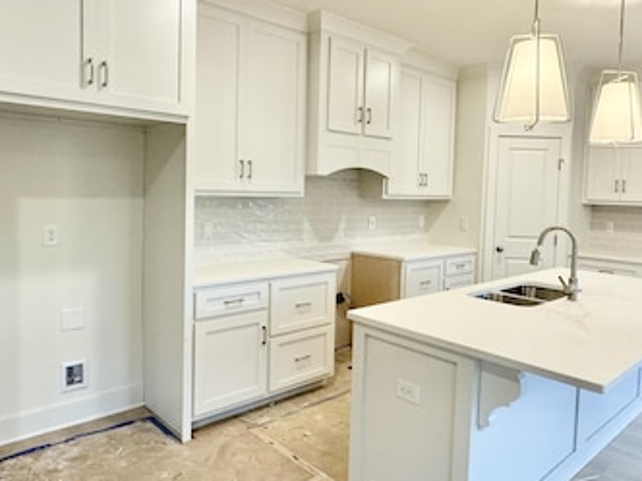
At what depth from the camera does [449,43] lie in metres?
3.97

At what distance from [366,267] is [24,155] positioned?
254cm

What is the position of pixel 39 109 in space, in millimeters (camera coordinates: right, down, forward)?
(-1308, -623, 2439)

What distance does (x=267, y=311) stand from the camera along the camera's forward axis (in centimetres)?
321

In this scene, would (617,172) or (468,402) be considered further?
(617,172)

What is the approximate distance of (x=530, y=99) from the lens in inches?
83.4

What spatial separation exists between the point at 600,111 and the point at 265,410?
2615 mm

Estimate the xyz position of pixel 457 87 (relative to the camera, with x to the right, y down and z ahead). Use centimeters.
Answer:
(132, -147, 474)

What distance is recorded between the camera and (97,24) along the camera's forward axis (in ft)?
7.64

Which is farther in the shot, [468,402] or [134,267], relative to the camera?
[134,267]

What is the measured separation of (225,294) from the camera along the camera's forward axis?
9.82 feet

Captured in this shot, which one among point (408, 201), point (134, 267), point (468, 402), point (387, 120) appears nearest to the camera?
point (468, 402)

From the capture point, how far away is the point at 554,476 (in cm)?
236

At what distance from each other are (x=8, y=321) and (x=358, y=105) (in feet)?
8.53

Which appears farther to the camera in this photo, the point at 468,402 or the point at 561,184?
the point at 561,184

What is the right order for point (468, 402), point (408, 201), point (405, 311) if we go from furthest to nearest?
point (408, 201)
point (405, 311)
point (468, 402)

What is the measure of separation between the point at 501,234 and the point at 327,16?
2.52 m

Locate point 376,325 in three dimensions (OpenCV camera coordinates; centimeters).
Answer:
(23, 34, 205)

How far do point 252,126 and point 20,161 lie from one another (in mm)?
1308

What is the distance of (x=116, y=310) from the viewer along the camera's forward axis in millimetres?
3155

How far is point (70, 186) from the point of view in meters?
2.90

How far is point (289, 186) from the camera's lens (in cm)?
354

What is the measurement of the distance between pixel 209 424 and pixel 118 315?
84 centimetres
